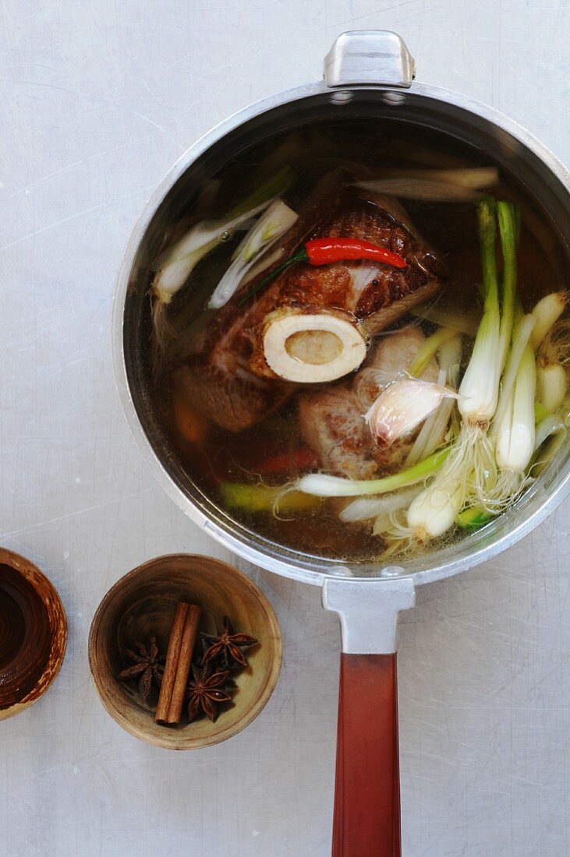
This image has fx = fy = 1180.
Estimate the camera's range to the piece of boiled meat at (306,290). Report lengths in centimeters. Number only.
54.7
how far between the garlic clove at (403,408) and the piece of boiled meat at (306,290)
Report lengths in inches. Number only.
2.8
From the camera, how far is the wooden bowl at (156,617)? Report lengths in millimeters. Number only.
582
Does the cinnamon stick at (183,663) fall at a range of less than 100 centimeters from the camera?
yes
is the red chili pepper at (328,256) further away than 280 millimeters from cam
yes
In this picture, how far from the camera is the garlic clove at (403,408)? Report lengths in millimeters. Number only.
545
